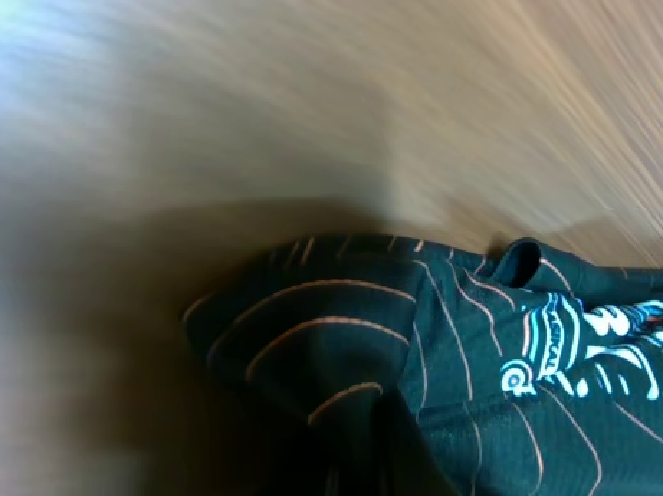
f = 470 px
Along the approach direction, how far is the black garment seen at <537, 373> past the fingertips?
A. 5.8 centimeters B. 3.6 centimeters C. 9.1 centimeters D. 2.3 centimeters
D. 2.3 centimeters

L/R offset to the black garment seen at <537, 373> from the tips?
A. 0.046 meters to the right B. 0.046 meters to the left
A. 0.046 meters to the right

